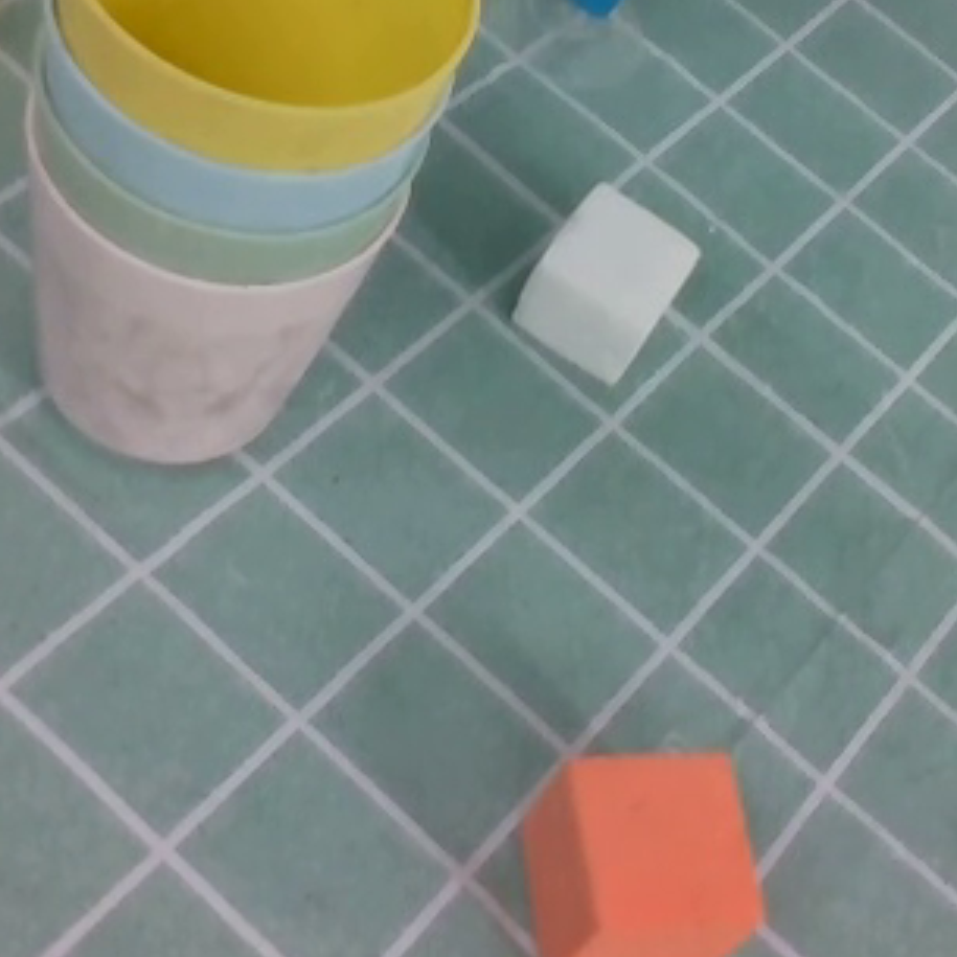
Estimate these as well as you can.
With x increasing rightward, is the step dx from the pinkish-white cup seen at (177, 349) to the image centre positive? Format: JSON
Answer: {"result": "yes"}
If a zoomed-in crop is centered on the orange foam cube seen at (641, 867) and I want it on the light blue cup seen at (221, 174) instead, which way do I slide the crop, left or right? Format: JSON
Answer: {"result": "left"}
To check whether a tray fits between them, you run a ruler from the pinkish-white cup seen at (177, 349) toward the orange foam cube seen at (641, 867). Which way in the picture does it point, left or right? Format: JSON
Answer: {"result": "right"}
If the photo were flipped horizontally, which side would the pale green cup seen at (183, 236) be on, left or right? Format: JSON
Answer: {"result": "right"}
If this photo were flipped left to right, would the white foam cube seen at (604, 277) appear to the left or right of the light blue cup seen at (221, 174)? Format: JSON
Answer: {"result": "left"}
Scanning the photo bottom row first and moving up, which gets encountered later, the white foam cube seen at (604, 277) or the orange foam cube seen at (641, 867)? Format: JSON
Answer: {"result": "the white foam cube"}
